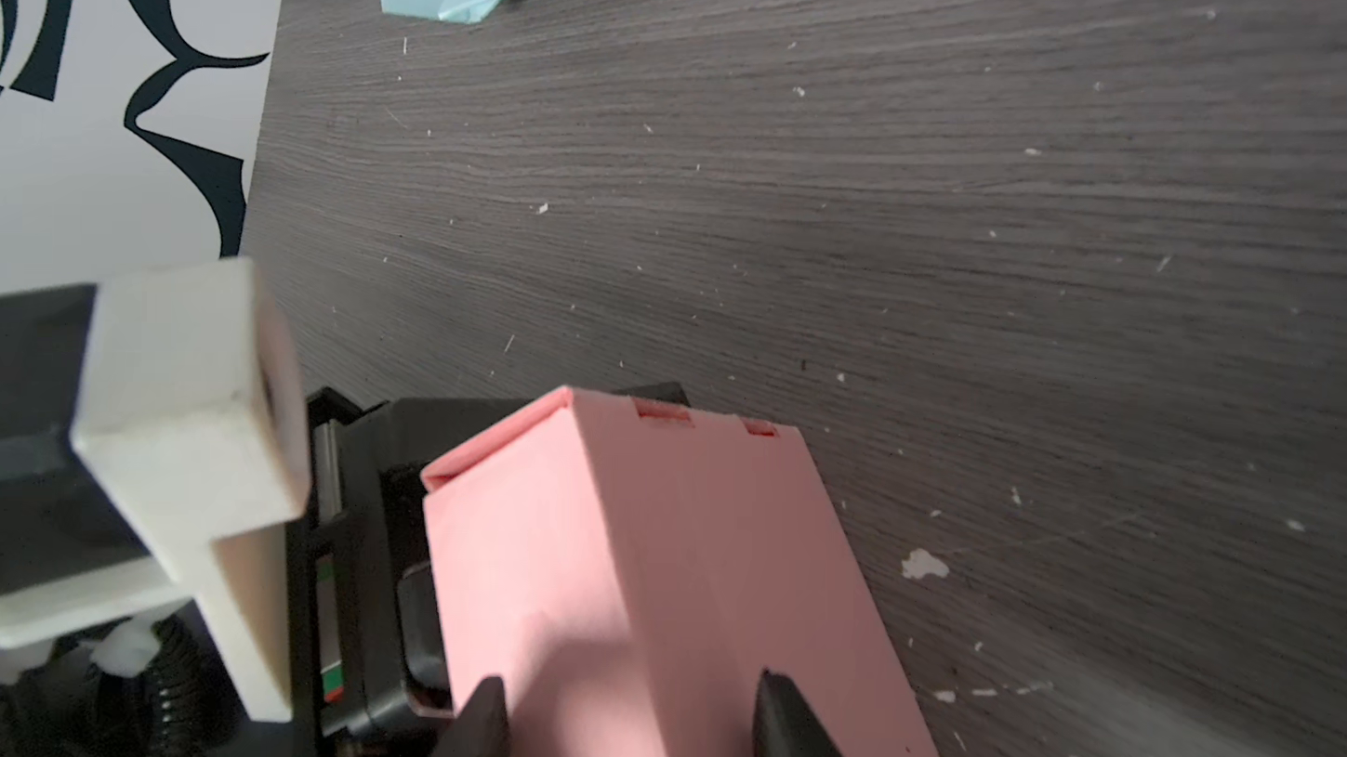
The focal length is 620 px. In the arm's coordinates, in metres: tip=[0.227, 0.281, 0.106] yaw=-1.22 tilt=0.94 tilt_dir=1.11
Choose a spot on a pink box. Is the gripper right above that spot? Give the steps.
Pink box: at (642, 555)
Where the gripper would land: (648, 705)
Gap right in the image ≈ -0.002 m
Gap up in the image ≈ 0.021 m
Image right, in the arm's axes = (cos(yaw), sin(yaw)) = (cos(-1.22), sin(-1.22)) = (0.344, -0.939)
Image up, in the arm's axes = (-sin(yaw), cos(yaw)) = (0.939, 0.344)
Move = gap right × image right + gap up × image up = -0.002 × (0.344, -0.939) + 0.021 × (0.939, 0.344) = (0.019, 0.009) m
Goal = tip + move = (0.227, 0.281) + (0.019, 0.009) = (0.246, 0.290) m
Distance to move = √(0.019² + 0.009²) = 0.021 m
Lined up (within 0.02 m)? 0.021 ≥ 0.02, so no
